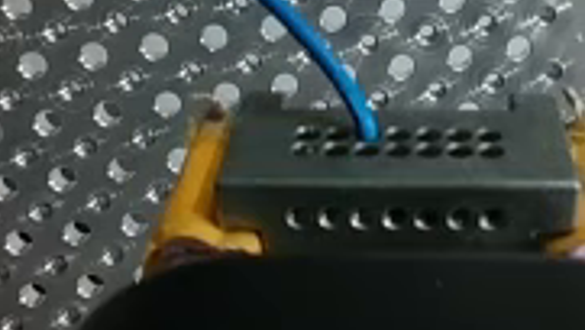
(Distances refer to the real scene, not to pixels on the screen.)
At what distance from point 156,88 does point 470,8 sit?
11.5cm

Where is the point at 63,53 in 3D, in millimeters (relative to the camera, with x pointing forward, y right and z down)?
(336, -76, -38)

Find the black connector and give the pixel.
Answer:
(392,163)

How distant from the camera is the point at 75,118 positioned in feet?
1.122

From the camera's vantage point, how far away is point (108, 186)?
0.349 m

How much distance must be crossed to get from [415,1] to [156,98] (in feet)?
0.319

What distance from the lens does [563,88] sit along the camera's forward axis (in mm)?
354

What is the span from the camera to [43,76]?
337 mm

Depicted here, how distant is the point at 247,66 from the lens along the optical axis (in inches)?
13.17

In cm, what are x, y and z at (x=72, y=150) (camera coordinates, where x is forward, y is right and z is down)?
(34.5, -7.5, -0.5)

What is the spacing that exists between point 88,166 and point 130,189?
1.6 centimetres

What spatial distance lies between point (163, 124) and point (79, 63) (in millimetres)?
34

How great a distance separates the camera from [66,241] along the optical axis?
35.4 centimetres

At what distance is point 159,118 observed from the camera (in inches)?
13.50

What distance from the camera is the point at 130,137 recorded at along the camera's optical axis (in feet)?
1.131
